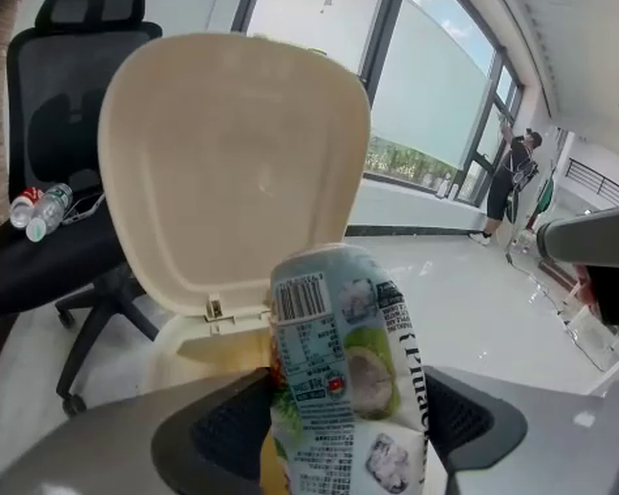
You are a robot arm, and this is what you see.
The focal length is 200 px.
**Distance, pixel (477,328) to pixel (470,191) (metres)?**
2.52 m

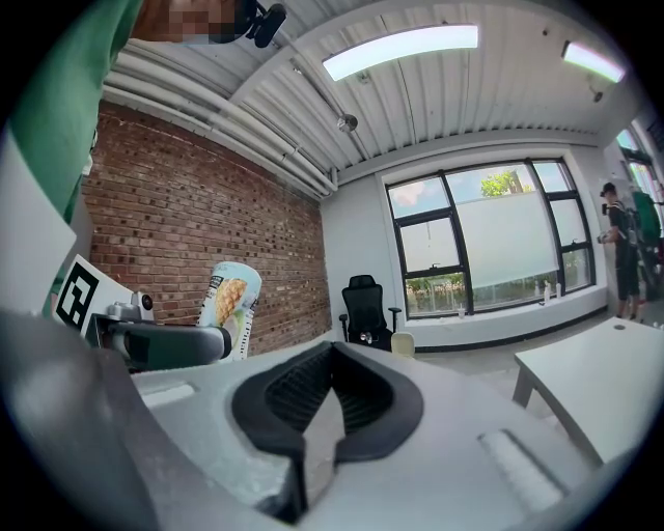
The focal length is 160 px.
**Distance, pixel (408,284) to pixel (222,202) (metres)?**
2.44 m

